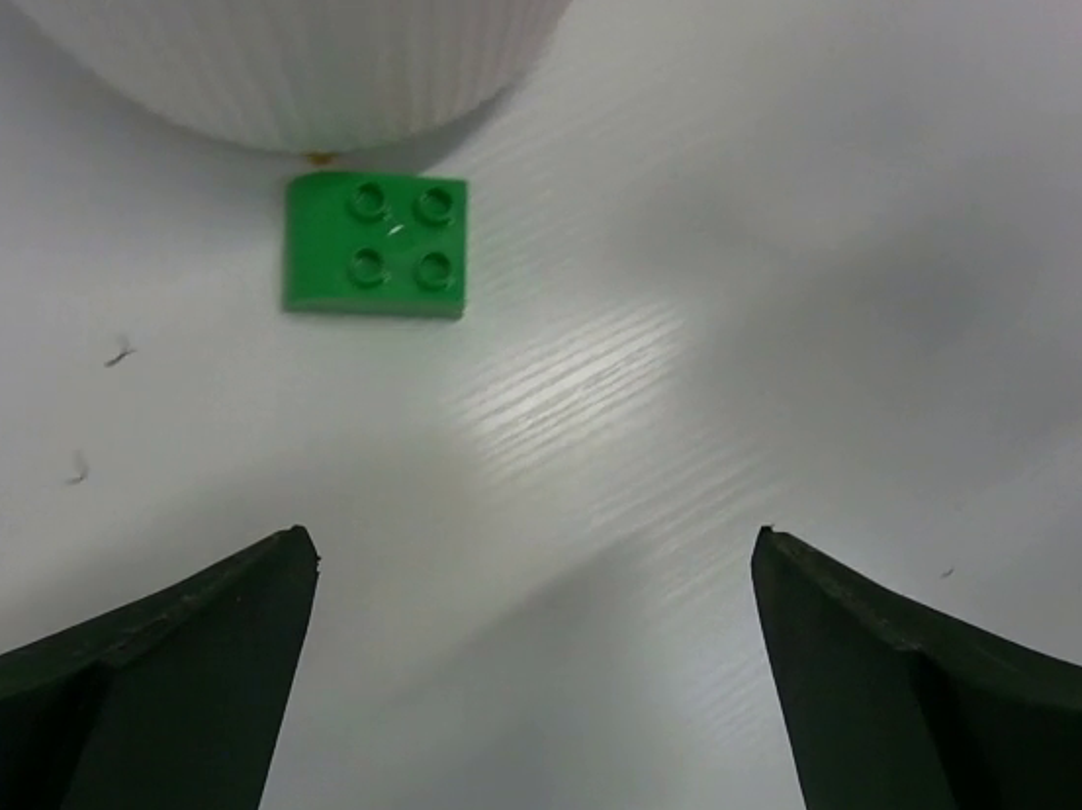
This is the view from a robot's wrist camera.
the green two-by-two lego at [378, 245], width
(in centimeters) Roughly is fine.
5 centimetres.
Q: distance between the green two-by-two lego at [378, 245] and the round white dish at [304, 63] in centimeters? Roughly is fine.
5 centimetres.
